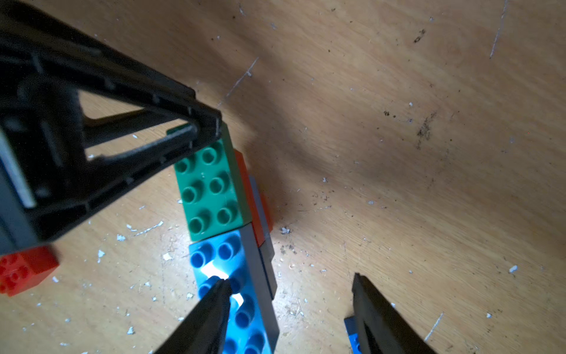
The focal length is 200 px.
The distance of the surface at (73, 267) from the light-blue brick at pixel (214, 255) is about 7.8 inches.
The depth at the green brick at pixel (211, 186) is 4.3 inches.
From the viewpoint, the surface at (456, 78) is farther than the light-blue brick at pixel (214, 255) by approximately 2.6 inches.
In this image, the depth of the surface at (248, 321) is roughly 4.0 inches.
By my estimate, the surface at (317, 165) is 7.1 inches from the camera.
How much farther the surface at (441, 95) is than the surface at (104, 202) from the camera: 3.9 inches.
The surface at (51, 259) sits 7.7 inches from the camera.
Looking through the camera, the surface at (73, 267) is about 7.7 inches away.
